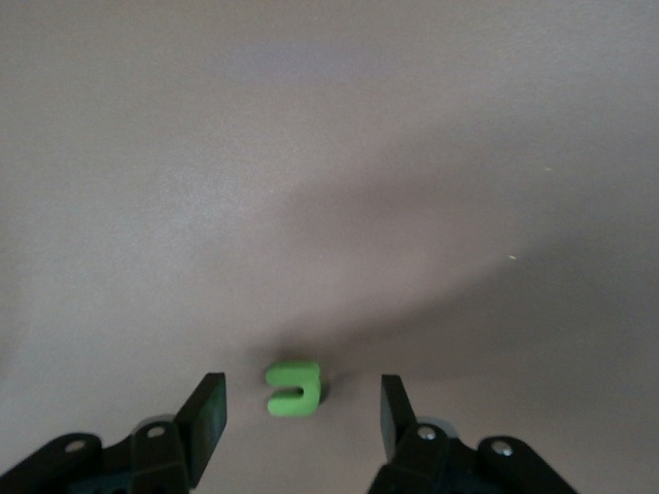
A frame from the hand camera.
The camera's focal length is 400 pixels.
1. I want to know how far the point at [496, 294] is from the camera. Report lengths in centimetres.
17.7cm
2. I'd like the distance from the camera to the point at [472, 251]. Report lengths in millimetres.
175mm
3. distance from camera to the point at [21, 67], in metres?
0.177m
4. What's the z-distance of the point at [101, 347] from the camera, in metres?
0.191m
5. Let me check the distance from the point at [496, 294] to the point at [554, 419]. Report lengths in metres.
0.066m
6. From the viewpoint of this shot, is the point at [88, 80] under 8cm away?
no
